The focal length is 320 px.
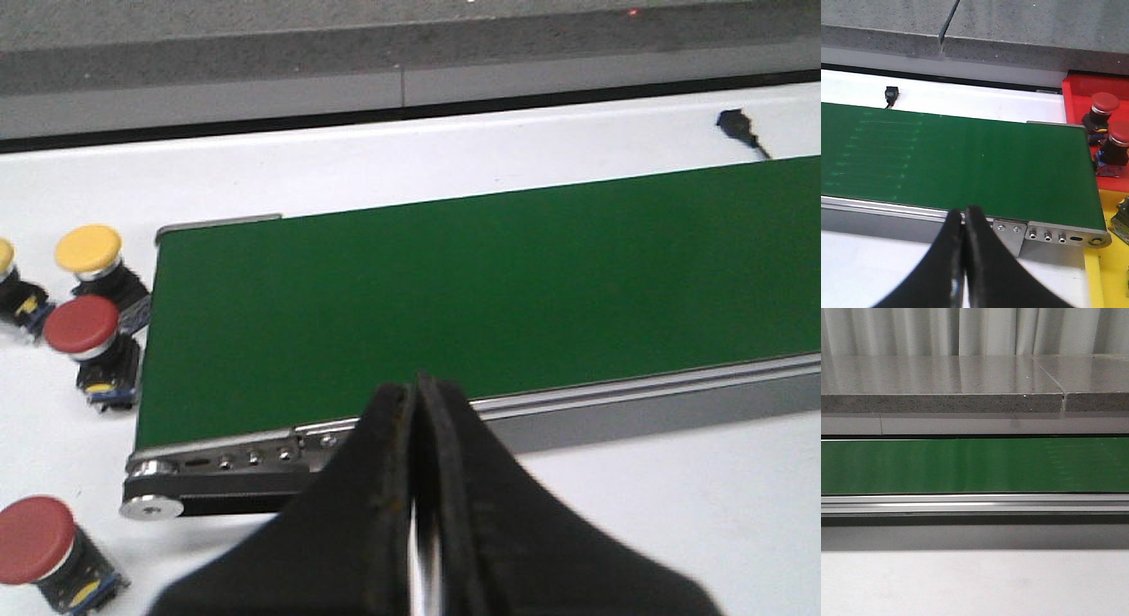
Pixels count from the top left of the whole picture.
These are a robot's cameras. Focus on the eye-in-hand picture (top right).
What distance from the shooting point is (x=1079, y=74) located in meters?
0.54

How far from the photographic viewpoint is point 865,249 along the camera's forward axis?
36.1 centimetres

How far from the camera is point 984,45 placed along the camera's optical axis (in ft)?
1.70

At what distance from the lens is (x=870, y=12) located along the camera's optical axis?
562 millimetres

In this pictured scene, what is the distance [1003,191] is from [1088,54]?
0.30 meters

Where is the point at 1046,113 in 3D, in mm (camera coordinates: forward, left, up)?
(541, -122, 69)

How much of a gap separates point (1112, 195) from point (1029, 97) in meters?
0.24

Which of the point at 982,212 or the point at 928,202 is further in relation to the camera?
the point at 928,202

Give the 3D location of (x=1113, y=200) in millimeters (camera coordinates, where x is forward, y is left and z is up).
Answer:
(402, -171, -57)

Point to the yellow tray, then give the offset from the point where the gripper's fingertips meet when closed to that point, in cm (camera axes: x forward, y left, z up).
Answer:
(1117,263), offset (24.7, -16.0, -9.2)

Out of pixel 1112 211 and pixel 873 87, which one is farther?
pixel 873 87

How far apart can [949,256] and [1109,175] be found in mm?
412

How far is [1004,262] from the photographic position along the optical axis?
0.08m

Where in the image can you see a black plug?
(891, 94)

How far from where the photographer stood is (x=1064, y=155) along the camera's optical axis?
1.242ft

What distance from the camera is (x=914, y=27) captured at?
1.743 feet

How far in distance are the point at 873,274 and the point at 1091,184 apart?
25.5cm

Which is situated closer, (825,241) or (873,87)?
(825,241)

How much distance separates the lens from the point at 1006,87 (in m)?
0.59
